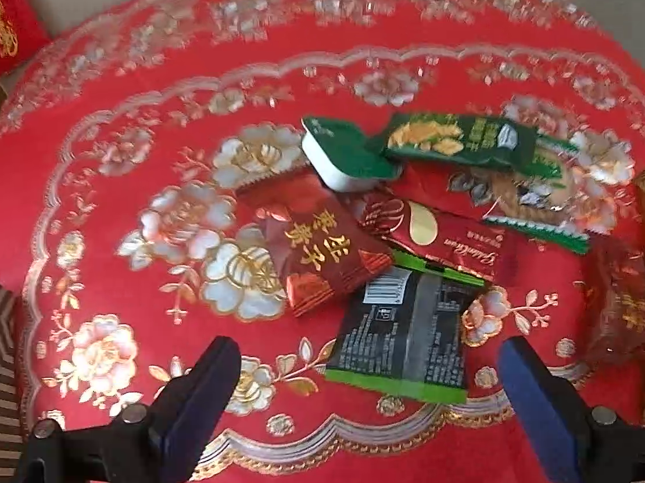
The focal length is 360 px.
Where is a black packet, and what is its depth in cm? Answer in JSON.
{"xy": [406, 333], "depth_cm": 14.8}
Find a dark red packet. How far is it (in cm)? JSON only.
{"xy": [320, 246], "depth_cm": 16.4}
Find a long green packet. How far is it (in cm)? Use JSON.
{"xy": [459, 141], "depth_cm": 18.7}
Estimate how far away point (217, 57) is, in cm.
26.4
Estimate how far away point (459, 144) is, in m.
0.19
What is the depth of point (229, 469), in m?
0.13
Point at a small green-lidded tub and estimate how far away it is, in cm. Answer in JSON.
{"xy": [340, 153], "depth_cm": 18.0}
